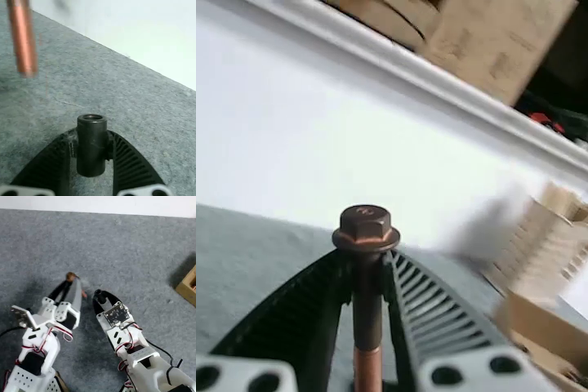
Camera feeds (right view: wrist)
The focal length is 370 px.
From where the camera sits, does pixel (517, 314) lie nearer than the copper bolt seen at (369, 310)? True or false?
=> false
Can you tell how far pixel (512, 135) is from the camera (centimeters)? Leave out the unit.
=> 58.8
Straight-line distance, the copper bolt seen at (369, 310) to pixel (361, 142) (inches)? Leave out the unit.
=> 15.2
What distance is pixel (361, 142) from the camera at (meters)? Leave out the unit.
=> 0.493
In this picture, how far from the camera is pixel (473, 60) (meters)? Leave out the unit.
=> 0.542
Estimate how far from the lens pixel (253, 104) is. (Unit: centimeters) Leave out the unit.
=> 41.5
